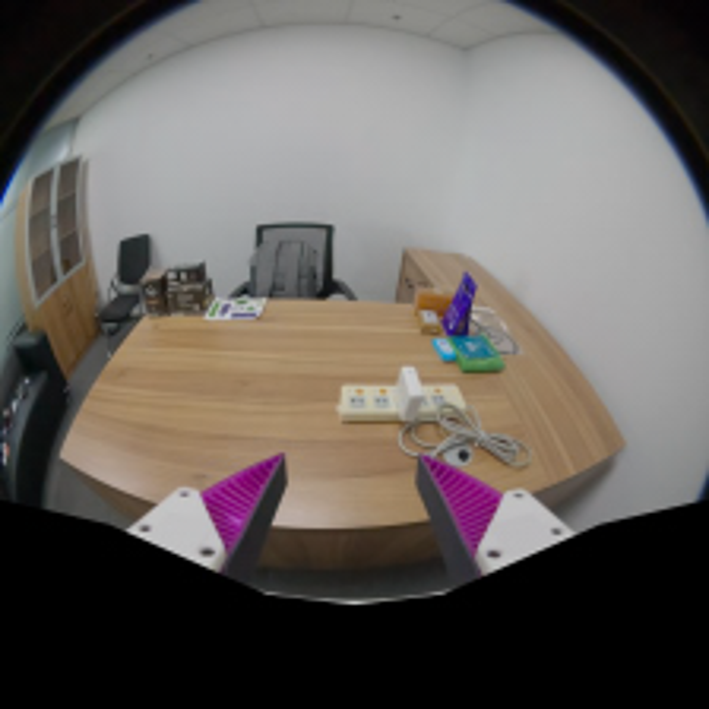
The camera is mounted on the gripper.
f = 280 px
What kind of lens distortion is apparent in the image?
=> Fisheye (barrel) distortion
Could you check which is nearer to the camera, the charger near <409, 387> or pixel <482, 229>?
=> The charger near <409, 387>
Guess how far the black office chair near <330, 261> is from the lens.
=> About 1.373 metres
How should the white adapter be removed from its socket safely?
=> Grip its body and pull straight out
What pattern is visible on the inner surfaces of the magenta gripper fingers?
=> The inner surfaces display a series of parallel ridges.
